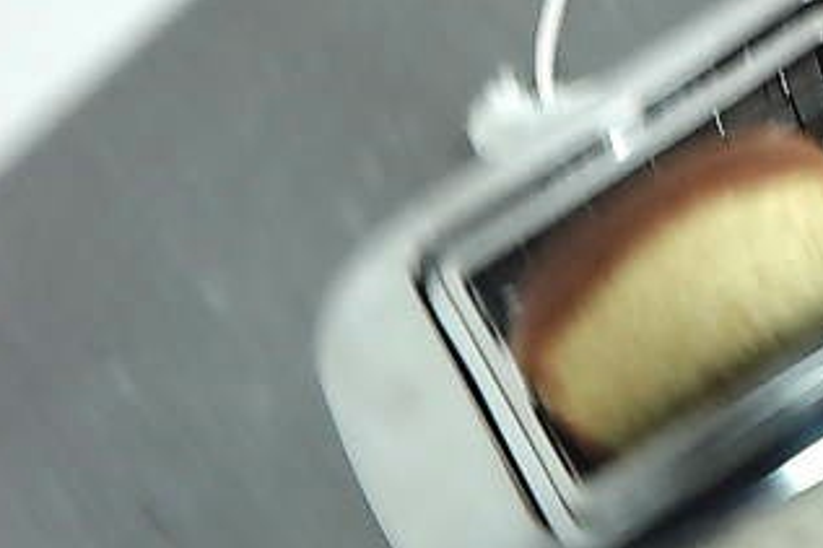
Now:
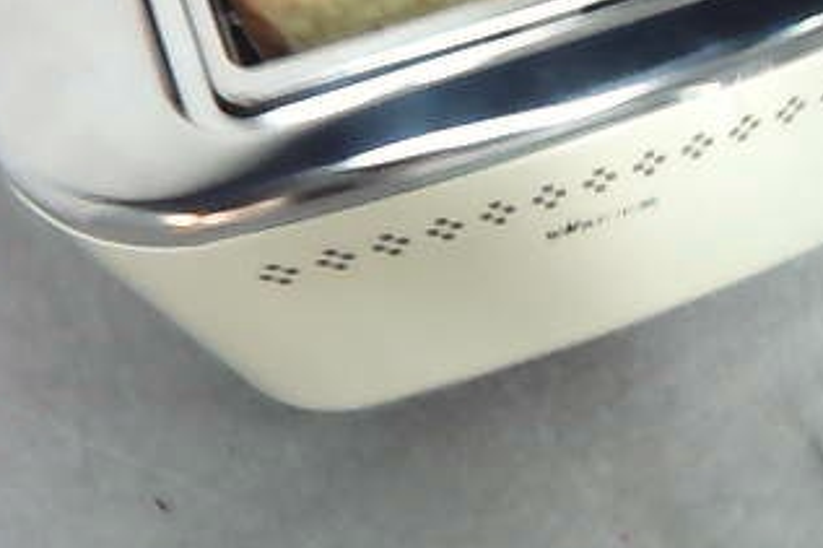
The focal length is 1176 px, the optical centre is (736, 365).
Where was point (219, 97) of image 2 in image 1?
[572, 512]
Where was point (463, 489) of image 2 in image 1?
out of view
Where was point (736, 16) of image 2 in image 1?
out of view
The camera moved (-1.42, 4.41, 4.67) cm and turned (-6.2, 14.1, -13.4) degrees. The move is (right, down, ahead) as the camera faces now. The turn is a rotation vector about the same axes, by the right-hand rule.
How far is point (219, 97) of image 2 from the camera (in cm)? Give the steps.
In image 1: (572, 512)
Lens distortion: small
With the camera's turn undone = (572, 512) rotated by (6.2, -14.1, 13.4) degrees = (247, 310)
Parallax in y = 310 - 97 = 213 px
Pixels from centre = 310 - 365 = -55 px
Depth = (focal length * move down - pixels from centre * move ahead) / parallax = (1176 * 4.41 - (-55) * 4.67) / 213 = (5186.16 - (-256.85)) / 213 = 5443.01 / 213 = 25.6 cm
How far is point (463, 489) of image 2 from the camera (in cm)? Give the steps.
In image 1: out of view, so can't triangulate
Depth by eye ≈ 41.9 cm
